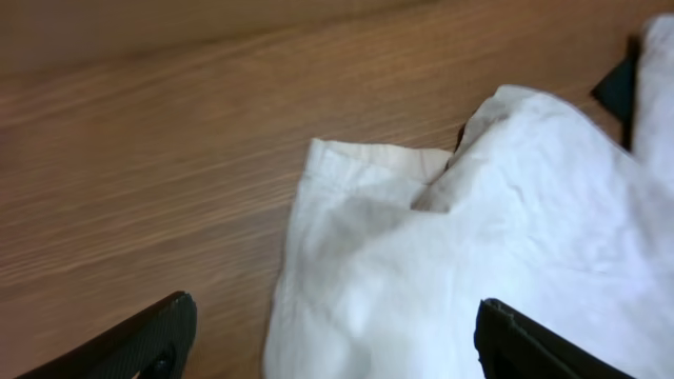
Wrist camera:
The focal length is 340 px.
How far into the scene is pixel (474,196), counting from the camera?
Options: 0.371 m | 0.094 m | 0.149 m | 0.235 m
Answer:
0.235 m
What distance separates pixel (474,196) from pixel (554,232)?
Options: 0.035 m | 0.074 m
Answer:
0.074 m
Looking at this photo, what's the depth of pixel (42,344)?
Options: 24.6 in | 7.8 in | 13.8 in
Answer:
7.8 in
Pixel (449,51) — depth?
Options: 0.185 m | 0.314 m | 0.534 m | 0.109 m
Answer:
0.314 m
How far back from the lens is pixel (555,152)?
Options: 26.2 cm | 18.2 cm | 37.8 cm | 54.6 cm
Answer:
26.2 cm
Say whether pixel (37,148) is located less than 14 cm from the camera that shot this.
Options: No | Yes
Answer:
No
